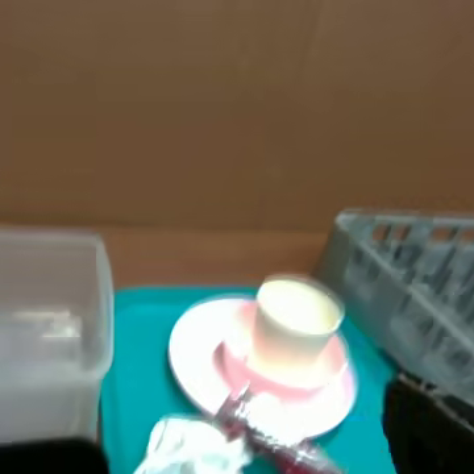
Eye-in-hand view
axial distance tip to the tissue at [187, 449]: 12.7 centimeters
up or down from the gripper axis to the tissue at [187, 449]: down
